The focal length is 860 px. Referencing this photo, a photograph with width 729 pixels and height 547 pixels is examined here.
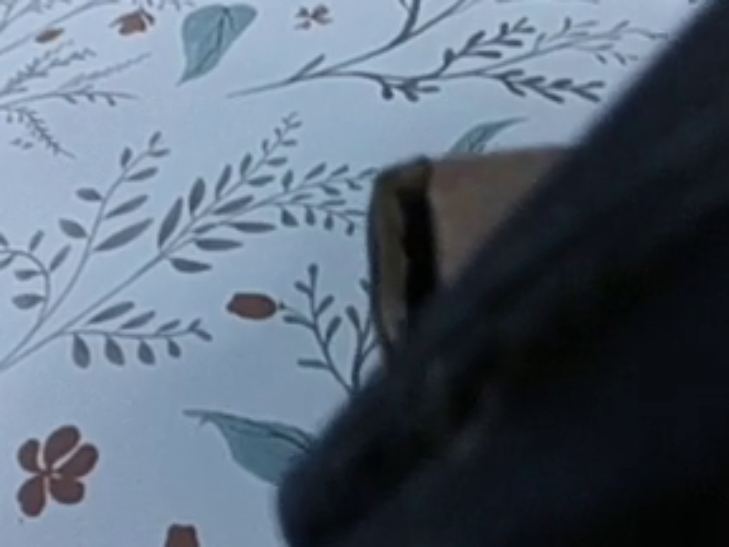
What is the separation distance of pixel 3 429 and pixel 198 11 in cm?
12.6

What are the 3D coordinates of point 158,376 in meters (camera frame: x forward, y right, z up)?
(0.156, -0.038, -0.018)

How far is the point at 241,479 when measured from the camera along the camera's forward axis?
5.59 inches

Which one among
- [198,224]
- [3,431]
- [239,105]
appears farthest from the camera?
[239,105]

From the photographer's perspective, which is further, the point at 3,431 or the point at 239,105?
the point at 239,105

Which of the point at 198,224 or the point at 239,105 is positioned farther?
the point at 239,105

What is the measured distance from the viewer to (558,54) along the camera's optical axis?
20.7cm

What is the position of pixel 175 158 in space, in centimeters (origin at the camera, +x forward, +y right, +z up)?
(19.1, -4.3, 2.6)

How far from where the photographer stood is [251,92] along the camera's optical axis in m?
0.203

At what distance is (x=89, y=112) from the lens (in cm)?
20.3

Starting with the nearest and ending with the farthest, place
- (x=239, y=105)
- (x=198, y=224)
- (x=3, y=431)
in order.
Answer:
1. (x=3, y=431)
2. (x=198, y=224)
3. (x=239, y=105)

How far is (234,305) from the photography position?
16.4 centimetres

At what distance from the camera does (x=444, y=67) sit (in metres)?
0.205

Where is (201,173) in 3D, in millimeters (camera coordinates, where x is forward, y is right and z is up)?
(187, -36, 22)

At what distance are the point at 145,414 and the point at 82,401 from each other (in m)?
0.013

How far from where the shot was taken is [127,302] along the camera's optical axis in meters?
0.166

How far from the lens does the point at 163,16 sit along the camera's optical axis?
0.226 metres

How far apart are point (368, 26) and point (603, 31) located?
6.1 cm

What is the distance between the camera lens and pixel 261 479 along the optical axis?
142 mm

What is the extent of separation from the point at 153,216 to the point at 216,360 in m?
0.040

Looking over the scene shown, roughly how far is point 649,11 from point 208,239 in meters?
0.133

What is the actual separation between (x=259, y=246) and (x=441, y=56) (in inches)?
2.80
